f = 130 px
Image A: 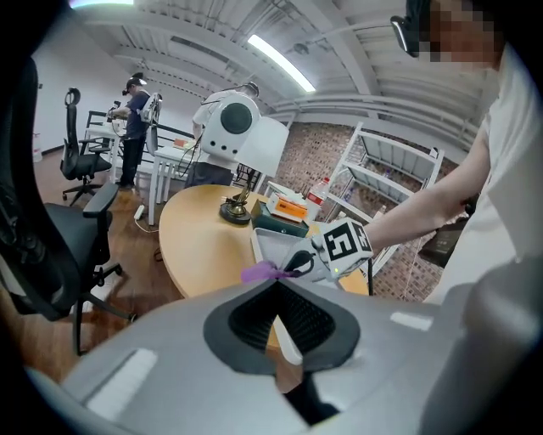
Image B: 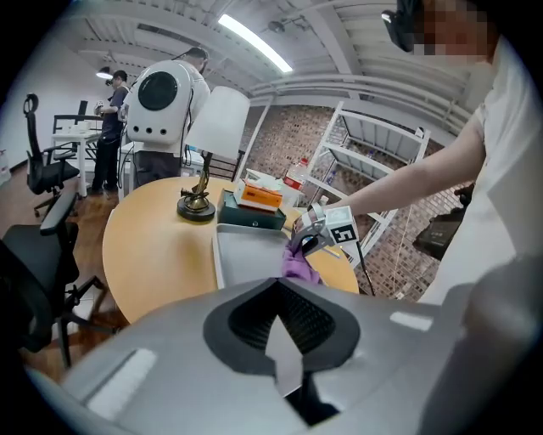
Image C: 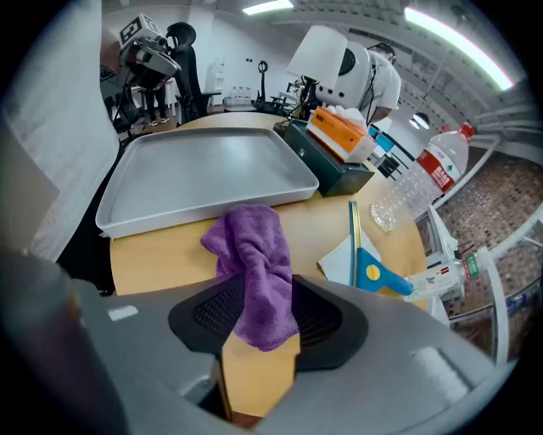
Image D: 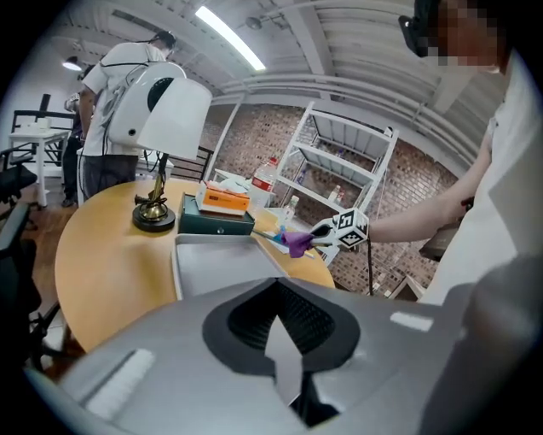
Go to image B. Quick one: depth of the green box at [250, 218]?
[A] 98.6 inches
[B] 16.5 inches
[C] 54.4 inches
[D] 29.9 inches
[B]
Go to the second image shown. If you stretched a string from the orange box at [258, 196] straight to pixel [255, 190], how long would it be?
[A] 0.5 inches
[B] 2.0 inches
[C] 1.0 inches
[C]
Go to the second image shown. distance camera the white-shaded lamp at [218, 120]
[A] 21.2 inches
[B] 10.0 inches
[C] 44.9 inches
[B]
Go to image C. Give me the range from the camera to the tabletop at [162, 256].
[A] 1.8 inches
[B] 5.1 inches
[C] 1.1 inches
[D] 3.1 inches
[B]
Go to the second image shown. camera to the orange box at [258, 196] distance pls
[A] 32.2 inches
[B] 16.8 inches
[B]
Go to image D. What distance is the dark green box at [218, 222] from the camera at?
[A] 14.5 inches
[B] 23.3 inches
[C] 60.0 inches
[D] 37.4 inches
[A]
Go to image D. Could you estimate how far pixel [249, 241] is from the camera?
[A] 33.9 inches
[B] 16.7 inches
[B]
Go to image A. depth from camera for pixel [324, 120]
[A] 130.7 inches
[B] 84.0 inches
[B]
